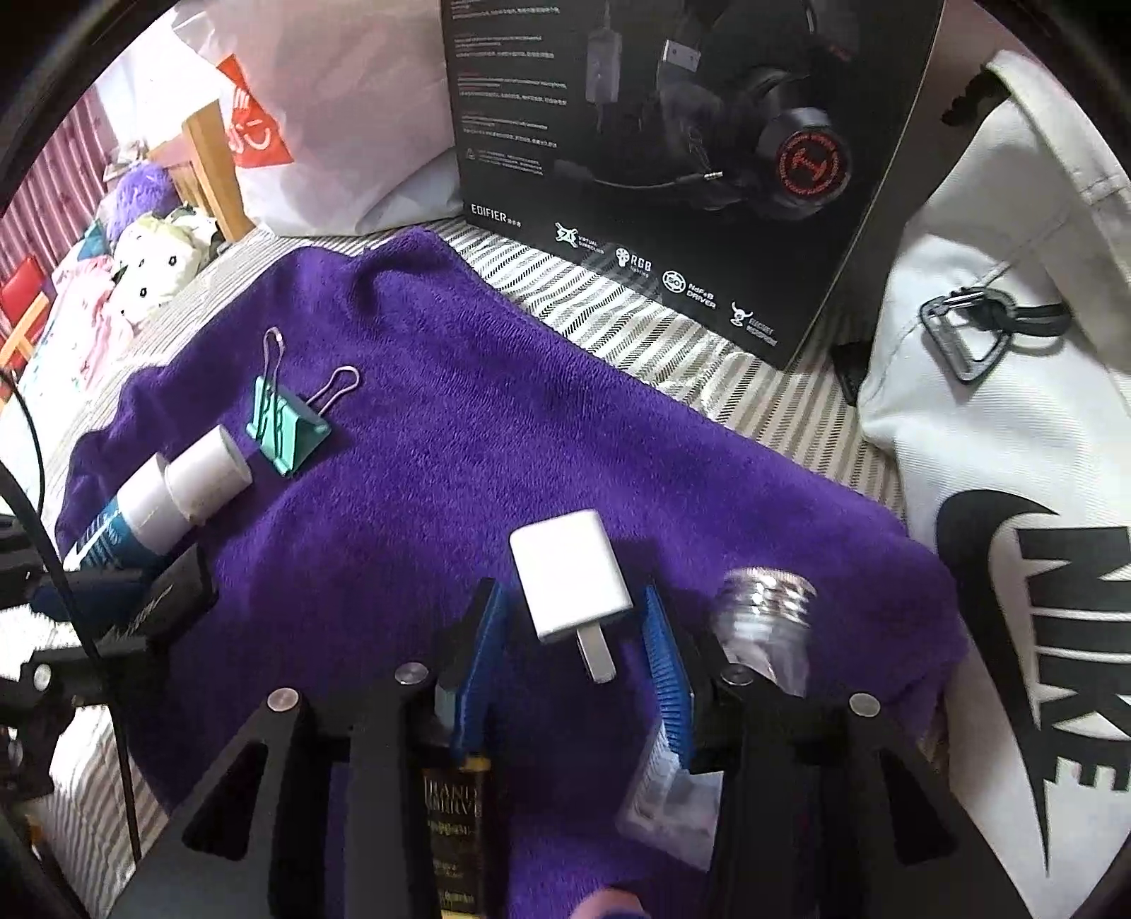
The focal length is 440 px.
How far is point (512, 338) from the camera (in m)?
0.14
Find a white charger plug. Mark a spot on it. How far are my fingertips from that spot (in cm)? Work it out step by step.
Where the fingertips would meet: at (578, 600), depth ≈ 12.9 cm
White charger plug: at (569, 584), depth ≈ 10.6 cm
Forward = object depth − fingertip depth = 10.6 − 12.9 = -2.3 cm
Right of the fingertips ≈ -0.2 cm
Down from the fingertips ≈ -1.1 cm
Total distance = √(forward² + right² + down²) = √((-2.3)² + (-0.2)² + (-1.1)²) = 2.6 cm
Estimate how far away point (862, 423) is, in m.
0.16
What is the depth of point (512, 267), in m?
0.21
